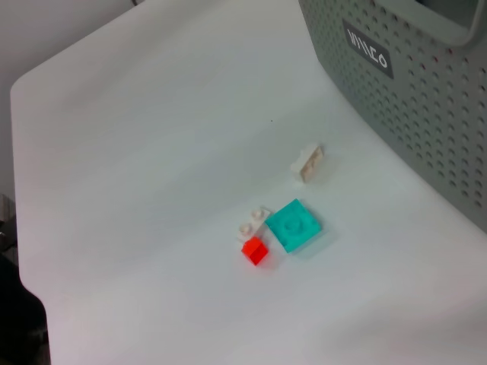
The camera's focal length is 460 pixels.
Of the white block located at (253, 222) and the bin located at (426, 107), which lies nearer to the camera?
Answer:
bin
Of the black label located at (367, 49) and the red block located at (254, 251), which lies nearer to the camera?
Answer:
black label
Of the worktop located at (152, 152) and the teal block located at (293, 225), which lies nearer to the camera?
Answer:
teal block
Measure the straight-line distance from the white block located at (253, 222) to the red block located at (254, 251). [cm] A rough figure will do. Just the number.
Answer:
3
